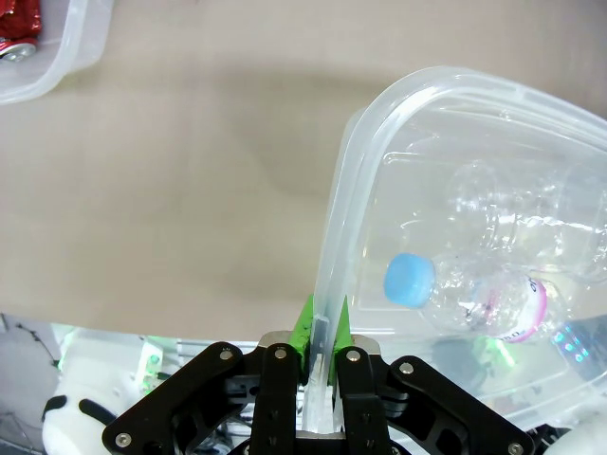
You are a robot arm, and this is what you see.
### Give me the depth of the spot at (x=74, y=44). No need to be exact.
6 inches, roughly.

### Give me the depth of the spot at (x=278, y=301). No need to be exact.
14 inches, roughly.

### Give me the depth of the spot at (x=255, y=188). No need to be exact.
12 inches, roughly.

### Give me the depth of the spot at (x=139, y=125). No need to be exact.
10 inches, roughly.

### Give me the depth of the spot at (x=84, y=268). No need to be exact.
12 inches, roughly.

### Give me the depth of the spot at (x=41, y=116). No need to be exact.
9 inches, roughly.

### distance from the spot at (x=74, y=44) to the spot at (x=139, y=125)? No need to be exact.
Roughly 5 inches.

